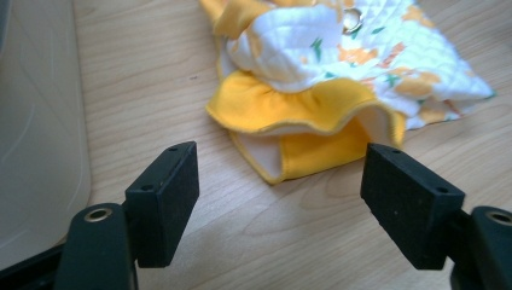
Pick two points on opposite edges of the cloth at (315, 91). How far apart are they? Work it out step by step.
True size ~ 16.1 cm
Opposite edges: (216, 91), (492, 91)
Apparent size = 492 - 216 = 276 px
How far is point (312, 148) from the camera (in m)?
0.13
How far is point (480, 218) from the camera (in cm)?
6.0
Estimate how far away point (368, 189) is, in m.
0.09
